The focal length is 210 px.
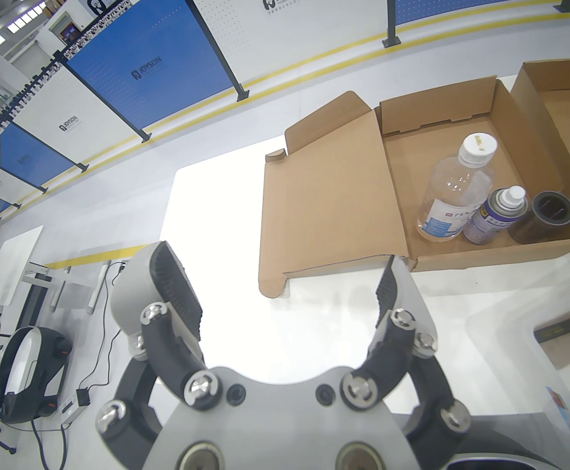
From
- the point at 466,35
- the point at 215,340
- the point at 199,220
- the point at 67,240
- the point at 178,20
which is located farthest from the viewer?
the point at 67,240

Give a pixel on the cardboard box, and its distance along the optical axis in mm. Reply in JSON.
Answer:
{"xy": [437, 120], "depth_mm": 400}

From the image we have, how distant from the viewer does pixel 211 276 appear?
1.577ft

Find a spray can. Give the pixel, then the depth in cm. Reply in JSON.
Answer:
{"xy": [490, 215], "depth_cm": 25.3}

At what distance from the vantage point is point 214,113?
7.494 ft

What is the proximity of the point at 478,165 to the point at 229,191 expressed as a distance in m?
0.494

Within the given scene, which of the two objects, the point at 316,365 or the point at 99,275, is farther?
the point at 99,275

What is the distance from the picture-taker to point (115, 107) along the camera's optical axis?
7.819 ft

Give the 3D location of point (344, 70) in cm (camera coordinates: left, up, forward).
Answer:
(-55.5, 152.4, 179.6)

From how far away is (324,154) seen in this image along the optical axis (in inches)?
17.44

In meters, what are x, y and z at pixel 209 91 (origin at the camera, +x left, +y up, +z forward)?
(0.784, 1.679, 2.260)

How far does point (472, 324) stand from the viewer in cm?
28.6

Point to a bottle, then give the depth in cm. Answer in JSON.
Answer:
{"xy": [453, 196], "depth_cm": 23.6}

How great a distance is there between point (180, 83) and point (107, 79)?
76.6 cm

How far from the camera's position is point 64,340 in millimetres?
1566

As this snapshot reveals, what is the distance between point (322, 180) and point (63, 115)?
3.704 metres

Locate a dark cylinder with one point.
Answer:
[540, 215]

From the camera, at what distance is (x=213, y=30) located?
174.3 centimetres

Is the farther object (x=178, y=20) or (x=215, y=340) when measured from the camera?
(x=178, y=20)

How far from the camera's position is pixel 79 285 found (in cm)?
192.8

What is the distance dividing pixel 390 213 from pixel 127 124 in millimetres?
3439
